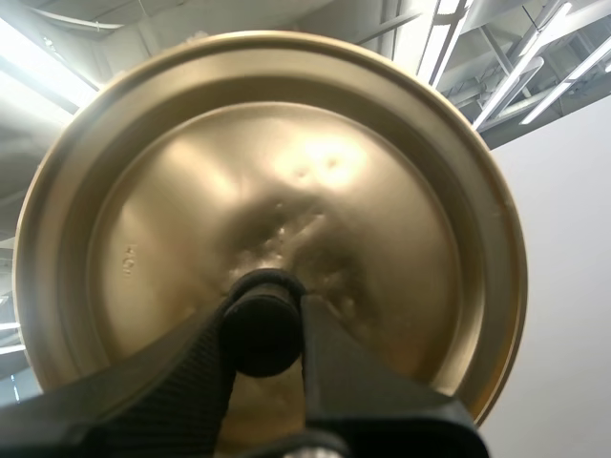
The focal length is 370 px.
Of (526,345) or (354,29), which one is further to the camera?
(354,29)

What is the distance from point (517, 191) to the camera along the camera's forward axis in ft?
1.744

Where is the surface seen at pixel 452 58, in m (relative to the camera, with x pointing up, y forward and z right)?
(2.006, 4.356, 1.652)

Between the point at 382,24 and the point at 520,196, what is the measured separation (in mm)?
2054

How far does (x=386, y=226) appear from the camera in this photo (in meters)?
0.148

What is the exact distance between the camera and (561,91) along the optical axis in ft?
15.738

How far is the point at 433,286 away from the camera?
150 mm

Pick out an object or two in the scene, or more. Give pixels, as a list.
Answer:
- golden lid [191,191]

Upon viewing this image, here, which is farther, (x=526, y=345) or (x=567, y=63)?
(x=567, y=63)

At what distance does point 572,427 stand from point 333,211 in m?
0.545

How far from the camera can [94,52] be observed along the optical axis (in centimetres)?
195.7

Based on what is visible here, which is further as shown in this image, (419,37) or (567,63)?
(567,63)

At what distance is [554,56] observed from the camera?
4.874 metres

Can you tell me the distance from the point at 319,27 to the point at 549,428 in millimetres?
2107

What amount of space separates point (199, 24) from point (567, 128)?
6.420ft

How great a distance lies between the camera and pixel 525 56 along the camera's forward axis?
3.759 m

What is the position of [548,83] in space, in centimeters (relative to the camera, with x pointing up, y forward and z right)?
(193.4, 490.6, 315.3)

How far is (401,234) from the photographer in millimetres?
148
